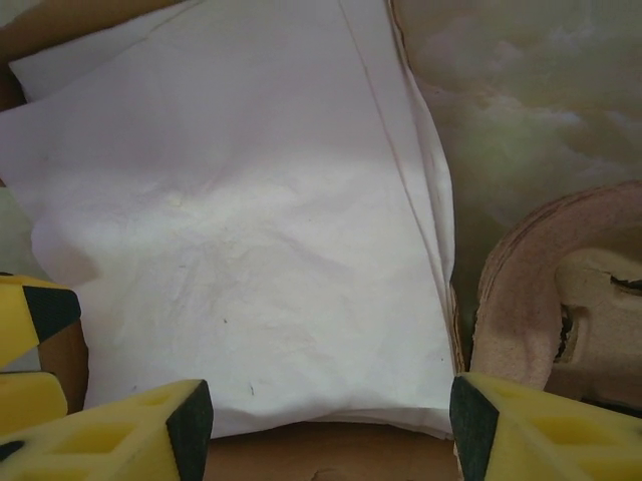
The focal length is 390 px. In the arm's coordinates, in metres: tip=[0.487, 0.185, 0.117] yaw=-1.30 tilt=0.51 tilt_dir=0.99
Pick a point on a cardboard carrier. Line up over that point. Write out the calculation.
Cardboard carrier: at (589, 323)
Going straight down, the gripper lands at: (388, 323)
Gap right in the image ≈ 0.068 m
Gap up in the image ≈ 0.005 m
Image right, in the arm's axes = (cos(yaw), sin(yaw)) = (cos(-1.30), sin(-1.30)) = (0.267, -0.964)
Image up, in the arm's axes = (-sin(yaw), cos(yaw)) = (0.964, 0.267)
Move = gap right * image right + gap up * image up = 0.068 * (0.267, -0.964) + 0.005 * (0.964, 0.267) = (0.023, -0.064) m
Goal = tip + move = (0.487, 0.185) + (0.023, -0.064) = (0.510, 0.121) m
Length of the move = sqrt(0.023^2 + (-0.064)^2) = 0.068 m
Lined up before moving (within 0.02 m)? 0.068 >= 0.02, so no
